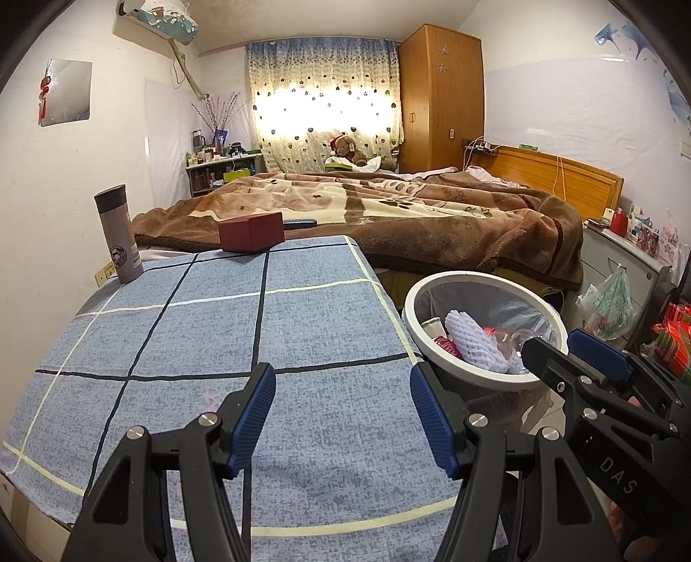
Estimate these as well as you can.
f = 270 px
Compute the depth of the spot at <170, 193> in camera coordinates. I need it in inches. 68.7
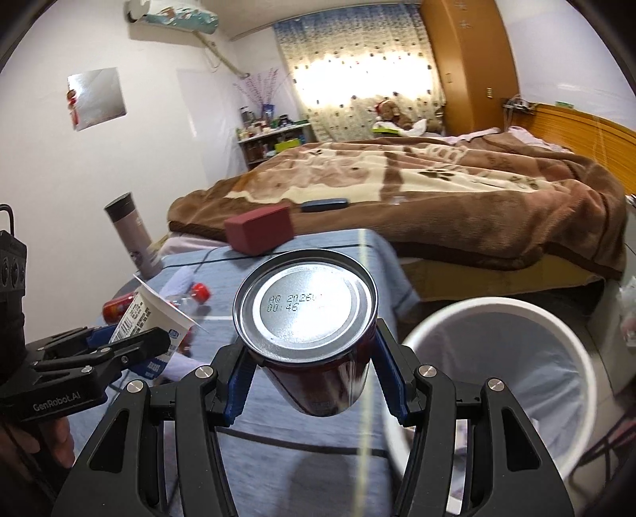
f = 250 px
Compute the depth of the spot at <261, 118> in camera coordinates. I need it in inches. 91.9
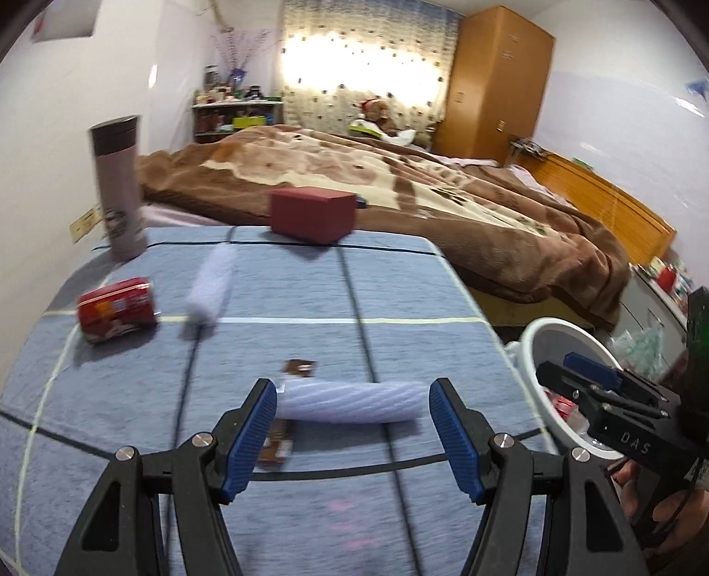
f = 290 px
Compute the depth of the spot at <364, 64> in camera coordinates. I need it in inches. 77.9
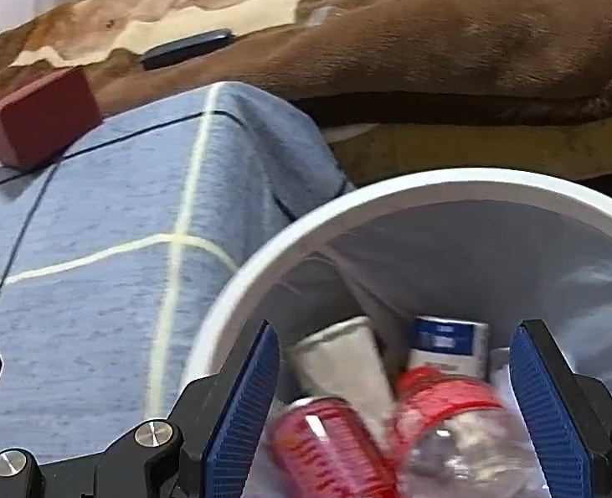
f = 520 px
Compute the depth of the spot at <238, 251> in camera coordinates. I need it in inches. 13.0
